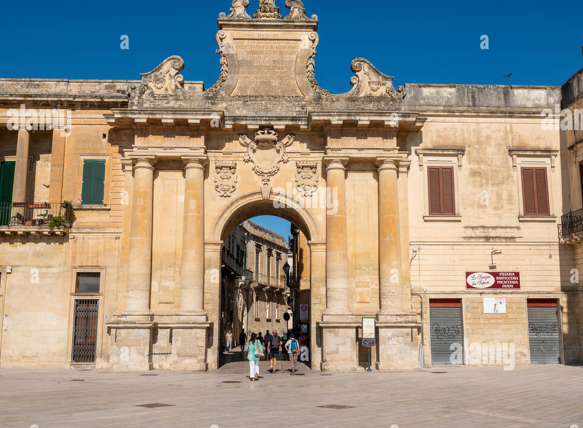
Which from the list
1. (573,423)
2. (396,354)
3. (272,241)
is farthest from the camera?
(272,241)

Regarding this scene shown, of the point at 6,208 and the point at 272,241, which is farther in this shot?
the point at 272,241

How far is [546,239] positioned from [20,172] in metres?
21.9

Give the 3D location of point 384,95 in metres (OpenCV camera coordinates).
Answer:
(3.75, -4.76, 24.07)

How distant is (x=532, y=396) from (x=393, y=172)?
11.9m

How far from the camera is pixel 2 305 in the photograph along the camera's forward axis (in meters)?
24.0

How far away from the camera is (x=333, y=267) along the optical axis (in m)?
22.9

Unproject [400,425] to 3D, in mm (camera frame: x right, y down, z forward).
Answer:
(1772, 3451, 9625)

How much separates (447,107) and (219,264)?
457 inches

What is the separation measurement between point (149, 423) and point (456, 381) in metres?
10.7

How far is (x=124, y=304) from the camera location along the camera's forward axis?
77.4ft

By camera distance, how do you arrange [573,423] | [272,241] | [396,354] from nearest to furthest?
[573,423], [396,354], [272,241]

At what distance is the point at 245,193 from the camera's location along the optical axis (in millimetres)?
24245

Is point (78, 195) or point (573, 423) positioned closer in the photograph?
point (573, 423)

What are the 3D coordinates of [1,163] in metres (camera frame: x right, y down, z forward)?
(-12.58, -2.17, 26.30)

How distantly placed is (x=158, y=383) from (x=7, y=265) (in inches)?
409

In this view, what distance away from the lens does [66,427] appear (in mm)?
9524

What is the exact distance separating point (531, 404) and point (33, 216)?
20.5 meters

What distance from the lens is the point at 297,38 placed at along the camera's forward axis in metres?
24.8

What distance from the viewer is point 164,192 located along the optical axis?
24196 mm

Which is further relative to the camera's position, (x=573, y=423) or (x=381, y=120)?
(x=381, y=120)

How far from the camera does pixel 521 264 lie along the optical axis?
2436 centimetres

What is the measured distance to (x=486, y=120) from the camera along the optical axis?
25358mm
